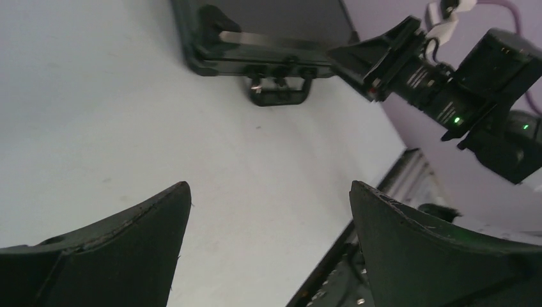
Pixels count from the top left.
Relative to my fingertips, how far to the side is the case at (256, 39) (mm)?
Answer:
left: 20
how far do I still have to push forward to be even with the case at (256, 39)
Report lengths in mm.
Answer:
301
